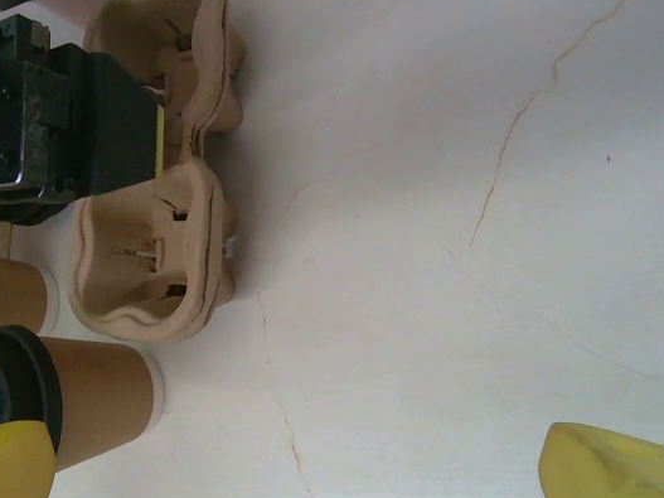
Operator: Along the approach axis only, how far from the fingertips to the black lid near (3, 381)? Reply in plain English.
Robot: For the fingertips to be even with the black lid near (3, 381), the arm must advance 12.0 cm.
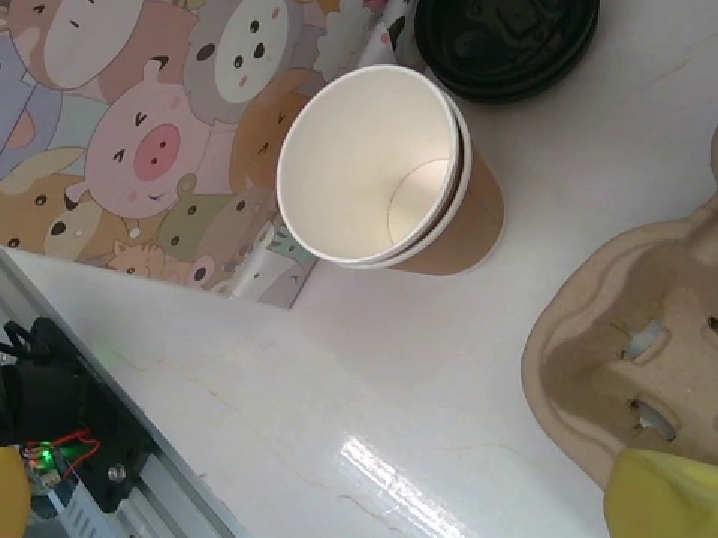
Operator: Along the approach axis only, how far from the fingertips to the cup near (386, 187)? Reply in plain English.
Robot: For the fingertips to be even with the cup near (386, 187), the arm must advance 24.6 cm.
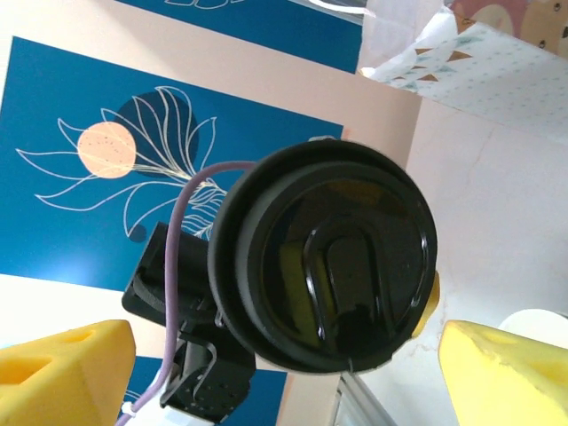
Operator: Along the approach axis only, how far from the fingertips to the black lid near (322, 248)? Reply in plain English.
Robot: For the fingertips to be even with the black lid near (322, 248), the arm must advance 2.7 cm.
